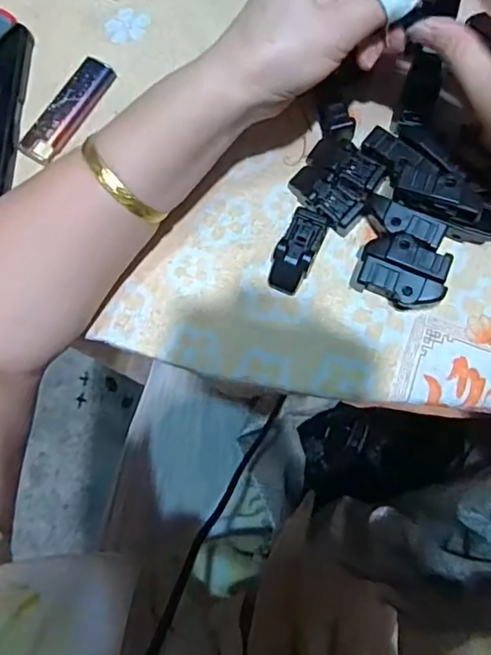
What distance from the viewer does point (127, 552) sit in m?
0.55

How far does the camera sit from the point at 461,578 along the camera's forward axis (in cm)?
48.3

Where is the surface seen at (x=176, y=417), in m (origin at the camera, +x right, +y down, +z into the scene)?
(-0.066, 0.087, 0.581)

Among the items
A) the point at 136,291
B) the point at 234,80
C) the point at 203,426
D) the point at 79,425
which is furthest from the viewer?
the point at 79,425

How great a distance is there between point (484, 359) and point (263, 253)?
0.470 feet

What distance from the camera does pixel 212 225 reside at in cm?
33.5

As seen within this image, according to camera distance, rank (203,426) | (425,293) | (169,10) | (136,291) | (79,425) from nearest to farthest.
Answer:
(425,293), (136,291), (169,10), (203,426), (79,425)

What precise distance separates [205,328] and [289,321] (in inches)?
1.94

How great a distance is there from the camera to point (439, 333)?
0.31 metres

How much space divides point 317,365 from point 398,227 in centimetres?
9.2

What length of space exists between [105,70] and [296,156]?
143 millimetres

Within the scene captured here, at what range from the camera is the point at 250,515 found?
1.760ft

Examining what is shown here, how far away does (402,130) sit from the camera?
317 millimetres

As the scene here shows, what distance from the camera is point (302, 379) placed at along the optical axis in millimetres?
313

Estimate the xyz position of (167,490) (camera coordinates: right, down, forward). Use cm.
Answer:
(-6.9, 14.9, 55.2)

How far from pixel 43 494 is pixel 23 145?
3.084 ft

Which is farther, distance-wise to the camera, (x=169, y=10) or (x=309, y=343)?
(x=169, y=10)

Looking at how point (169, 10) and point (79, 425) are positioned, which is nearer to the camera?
point (169, 10)

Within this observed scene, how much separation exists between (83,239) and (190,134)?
0.08 m

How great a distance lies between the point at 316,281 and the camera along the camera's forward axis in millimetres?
322

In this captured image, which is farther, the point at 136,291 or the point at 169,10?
the point at 169,10

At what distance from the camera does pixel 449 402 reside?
0.30m

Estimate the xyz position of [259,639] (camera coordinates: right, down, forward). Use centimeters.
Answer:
(1.0, 15.9, 31.0)
